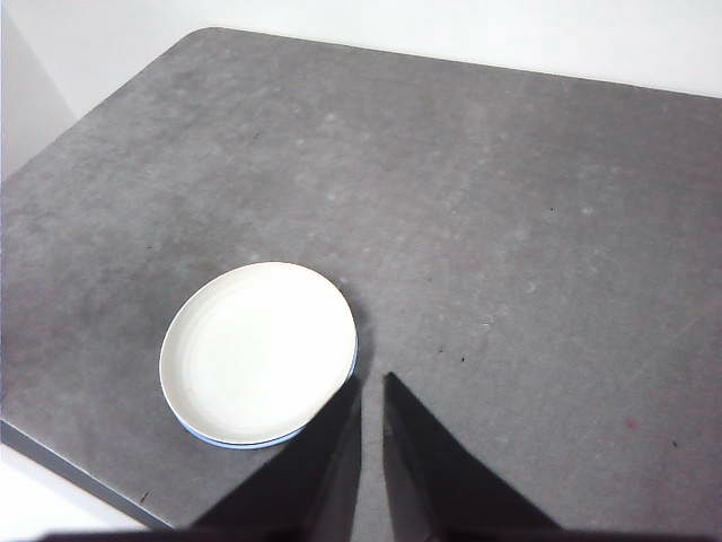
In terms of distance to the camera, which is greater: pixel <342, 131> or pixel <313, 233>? pixel <342, 131>
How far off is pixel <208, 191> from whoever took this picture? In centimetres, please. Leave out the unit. 72.0
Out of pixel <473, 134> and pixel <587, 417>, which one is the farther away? pixel <473, 134>
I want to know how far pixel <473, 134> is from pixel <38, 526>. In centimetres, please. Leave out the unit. 67.9
